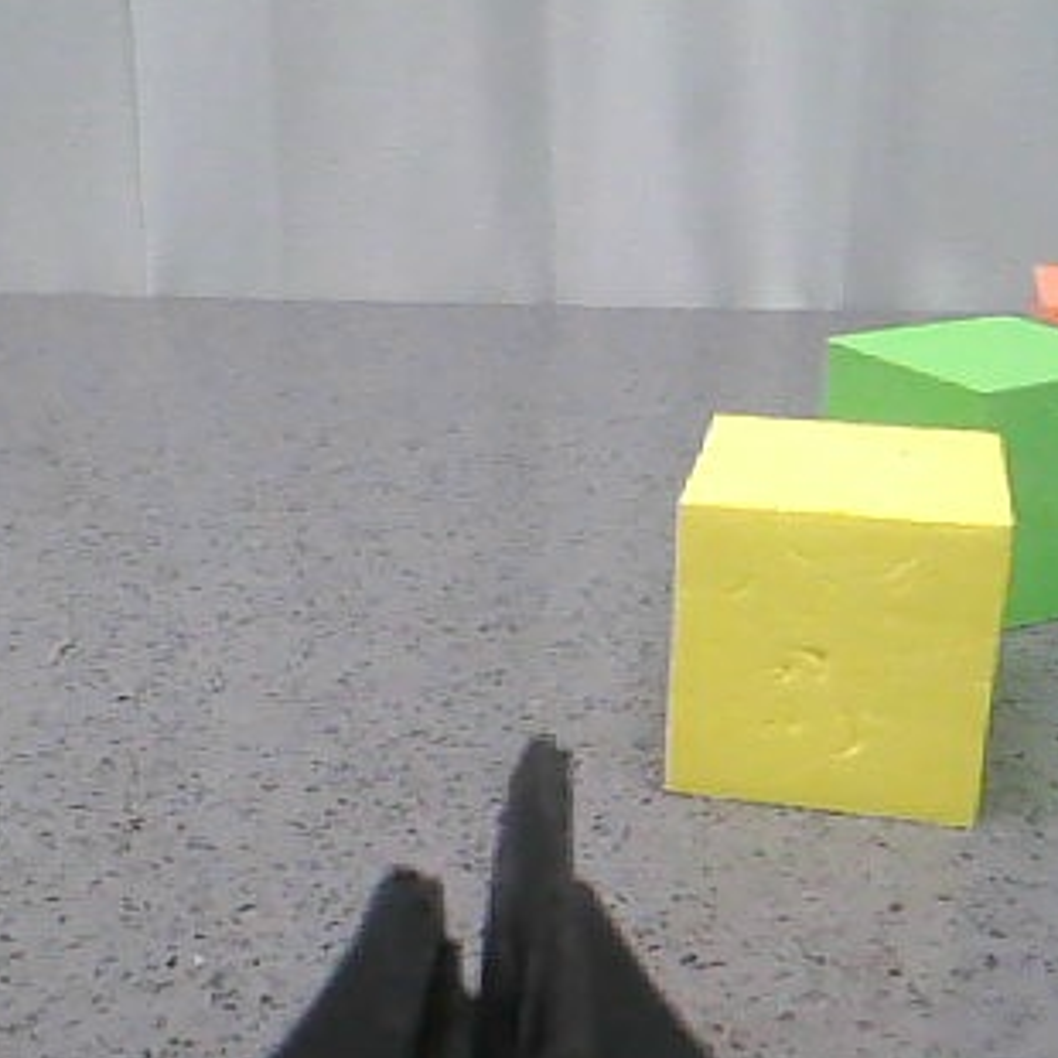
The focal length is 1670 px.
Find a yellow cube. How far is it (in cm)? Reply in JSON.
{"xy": [837, 547], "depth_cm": 30.4}
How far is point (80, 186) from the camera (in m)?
0.75
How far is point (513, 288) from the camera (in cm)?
75.5
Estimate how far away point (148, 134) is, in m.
0.74
